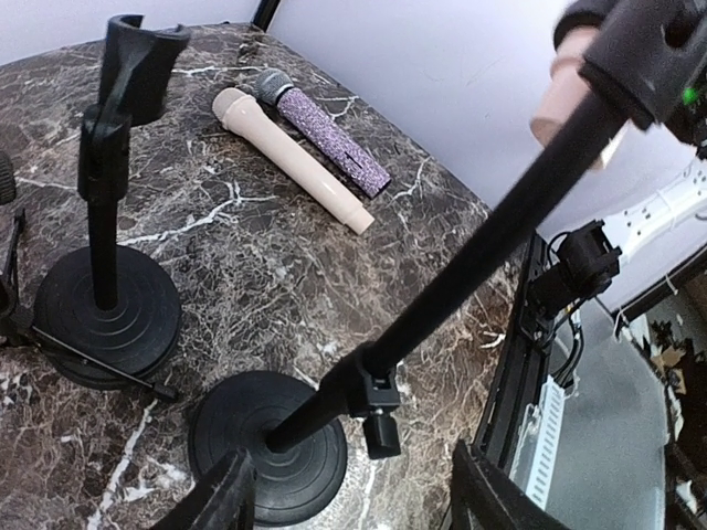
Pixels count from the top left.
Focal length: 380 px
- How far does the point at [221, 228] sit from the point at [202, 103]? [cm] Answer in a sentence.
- They're about 20.8 centimetres apart.
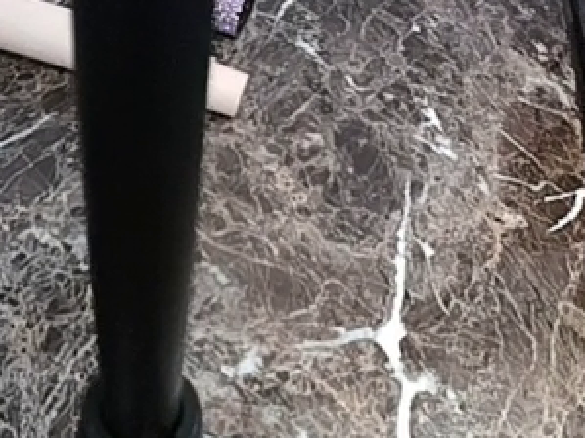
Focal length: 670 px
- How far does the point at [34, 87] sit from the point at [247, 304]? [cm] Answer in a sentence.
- They're about 17.5 centimetres apart.
